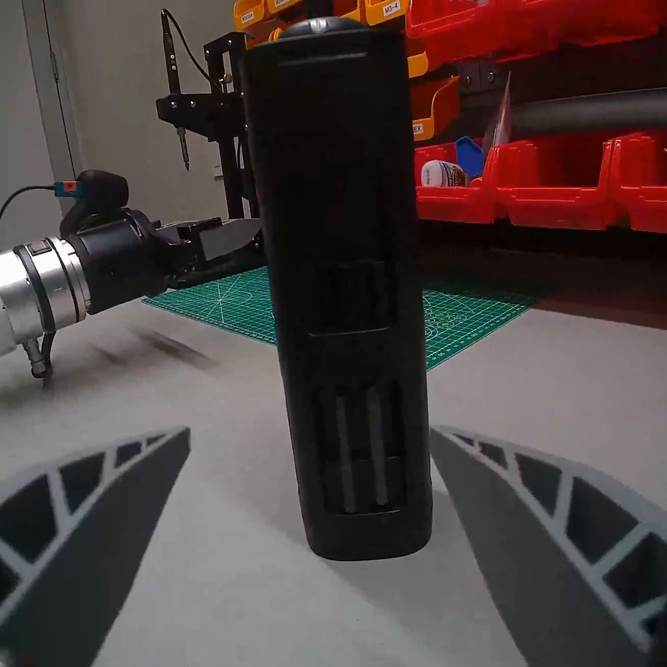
With the gripper opened to 80 millimetres, will the screwdriver fit between the fingers? Write 1 for yes and 0 for no.
1
The screwdriver — depth?
Approx. 164 millimetres
